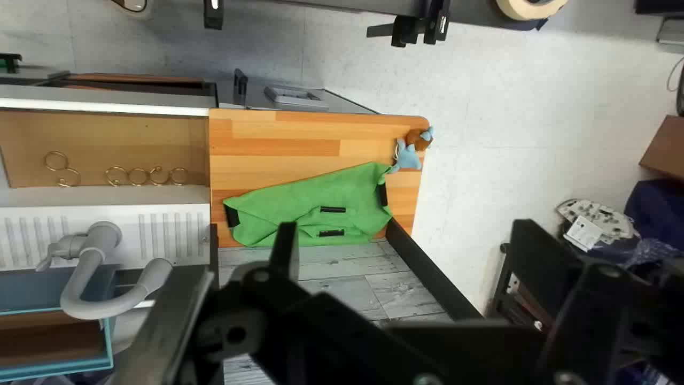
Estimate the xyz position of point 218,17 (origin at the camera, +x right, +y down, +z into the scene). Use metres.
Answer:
(-0.129, -0.183, 0.411)

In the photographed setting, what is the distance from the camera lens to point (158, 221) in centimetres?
65.1

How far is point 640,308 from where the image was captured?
111 mm

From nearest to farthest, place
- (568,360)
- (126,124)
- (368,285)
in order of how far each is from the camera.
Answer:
(568,360) < (368,285) < (126,124)

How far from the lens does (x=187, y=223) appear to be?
2.180 feet

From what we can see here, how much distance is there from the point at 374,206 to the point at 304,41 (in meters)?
0.625

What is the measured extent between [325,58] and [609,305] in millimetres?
1134

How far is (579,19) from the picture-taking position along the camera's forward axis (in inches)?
52.00

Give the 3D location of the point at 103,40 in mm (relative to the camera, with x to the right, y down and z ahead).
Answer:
(-599, -385, 992)

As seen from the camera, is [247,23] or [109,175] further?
[247,23]

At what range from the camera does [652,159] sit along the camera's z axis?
62.69 inches

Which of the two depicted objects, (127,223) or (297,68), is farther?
(297,68)

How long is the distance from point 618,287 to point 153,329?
12.1 centimetres

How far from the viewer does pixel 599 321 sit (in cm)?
8.8

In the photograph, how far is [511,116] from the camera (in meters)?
1.381

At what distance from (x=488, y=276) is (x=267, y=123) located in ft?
4.402

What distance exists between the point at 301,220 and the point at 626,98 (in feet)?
4.815

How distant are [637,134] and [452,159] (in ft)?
2.717

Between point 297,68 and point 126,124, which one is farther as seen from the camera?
point 297,68

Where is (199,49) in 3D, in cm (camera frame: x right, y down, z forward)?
(-38.0, -38.4, 105.0)

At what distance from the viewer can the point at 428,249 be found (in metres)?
1.503

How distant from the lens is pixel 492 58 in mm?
1283

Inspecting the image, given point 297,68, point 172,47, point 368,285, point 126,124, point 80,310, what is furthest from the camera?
point 297,68
